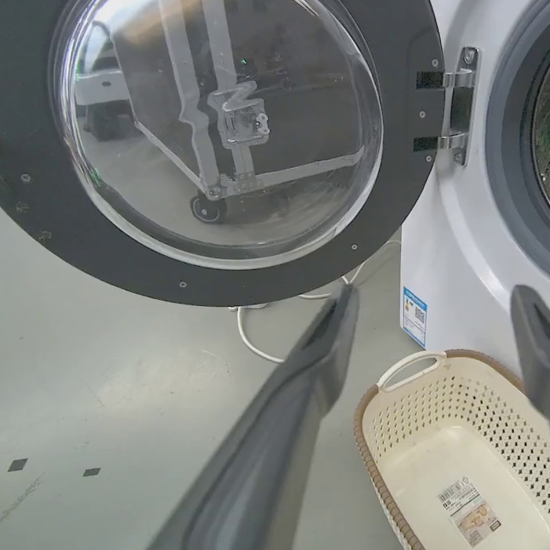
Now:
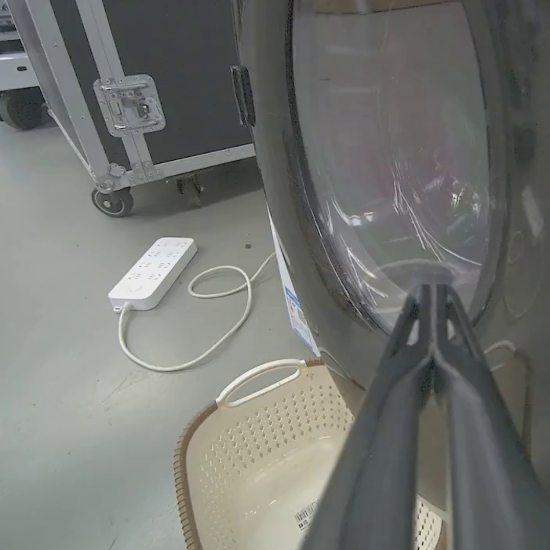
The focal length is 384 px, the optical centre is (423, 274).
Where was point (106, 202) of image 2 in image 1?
[203, 210]
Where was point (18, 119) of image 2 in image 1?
[102, 132]
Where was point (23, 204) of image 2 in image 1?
hidden
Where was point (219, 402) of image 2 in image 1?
[379, 386]
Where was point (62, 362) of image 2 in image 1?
[191, 354]
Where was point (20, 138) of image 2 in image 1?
[102, 149]
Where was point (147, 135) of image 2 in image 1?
[252, 148]
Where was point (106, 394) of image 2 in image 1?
[238, 383]
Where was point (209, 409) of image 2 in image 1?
[373, 391]
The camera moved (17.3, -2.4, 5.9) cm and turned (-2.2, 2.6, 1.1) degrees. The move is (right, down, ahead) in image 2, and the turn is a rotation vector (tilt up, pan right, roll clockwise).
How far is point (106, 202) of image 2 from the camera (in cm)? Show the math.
In image 1: (203, 210)
Lens distortion: too large to triangulate
Depth by eye ≈ 106.3 cm
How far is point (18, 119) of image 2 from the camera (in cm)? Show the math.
In image 1: (102, 132)
Lens distortion: too large to triangulate
Depth by eye ≈ 153.8 cm
